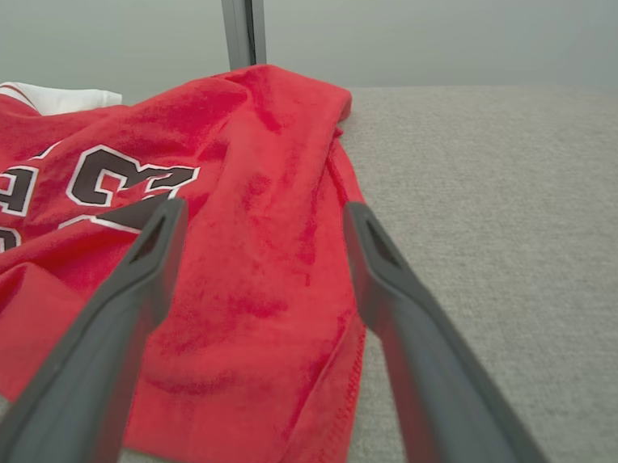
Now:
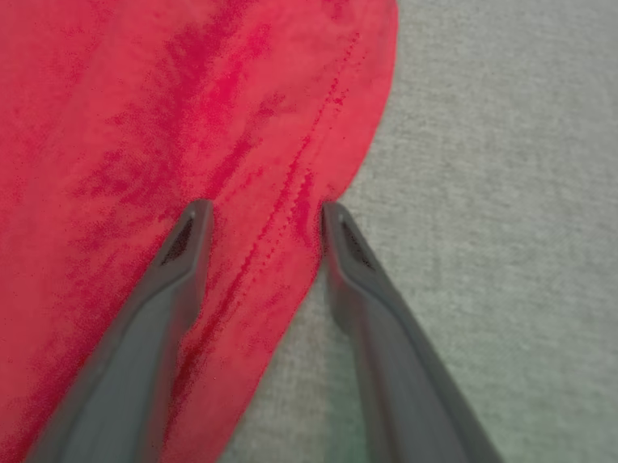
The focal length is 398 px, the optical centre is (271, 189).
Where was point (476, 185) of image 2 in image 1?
[377, 197]
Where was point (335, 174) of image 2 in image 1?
[311, 203]
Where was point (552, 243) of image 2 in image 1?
[417, 212]
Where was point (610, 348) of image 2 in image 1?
[449, 244]
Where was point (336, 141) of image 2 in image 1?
[309, 190]
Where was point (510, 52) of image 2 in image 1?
[390, 143]
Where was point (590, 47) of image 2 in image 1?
[434, 133]
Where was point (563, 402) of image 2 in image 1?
[429, 264]
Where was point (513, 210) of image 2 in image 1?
[396, 203]
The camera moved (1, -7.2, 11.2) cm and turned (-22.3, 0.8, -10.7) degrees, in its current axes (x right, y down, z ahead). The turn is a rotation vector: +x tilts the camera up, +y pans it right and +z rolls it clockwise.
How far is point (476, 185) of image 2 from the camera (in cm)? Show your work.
In image 1: (377, 197)
Lens distortion: small
Corrected for the turn = (377, 197) rotated by (22.3, -0.8, 10.7) degrees = (389, 57)
Parallax in y = 57 - 185 = -128 px
Pixels from centre = 57 - 189 = -132 px
Depth = (focal length × move down - pixels from centre × move ahead) / parallax = (398 × (-7.2) - (-132) × 11.2) / (-128) = (-2865.6 - (-1478.4)) / (-128) = -1387.2 / (-128) = 10.8 cm
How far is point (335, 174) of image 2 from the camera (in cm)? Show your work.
In image 1: (311, 203)
Lens distortion: small
Corrected for the turn = (311, 203) rotated by (22.3, -0.8, 10.7) degrees = (319, 50)
Parallax in y = 50 - 174 = -124 px
Pixels from centre = 50 - 189 = -139 px
Depth = (focal length × move down - pixels from centre × move ahead) / parallax = (398 × (-7.2) - (-139) × 11.2) / (-124) = (-2865.6 - (-1556.8)) / (-124) = -1308.8 / (-124) = 10.6 cm
